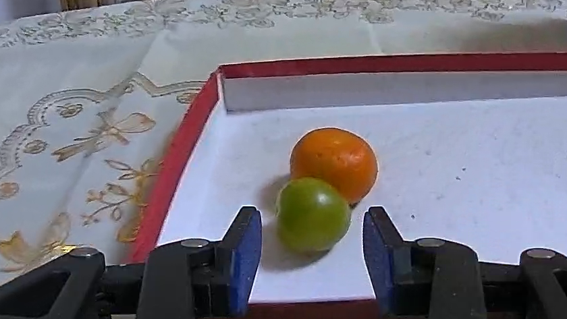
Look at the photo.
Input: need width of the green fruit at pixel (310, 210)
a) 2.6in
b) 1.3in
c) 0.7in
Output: b) 1.3in
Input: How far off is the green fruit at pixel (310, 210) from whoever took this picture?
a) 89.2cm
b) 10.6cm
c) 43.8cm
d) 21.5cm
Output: d) 21.5cm
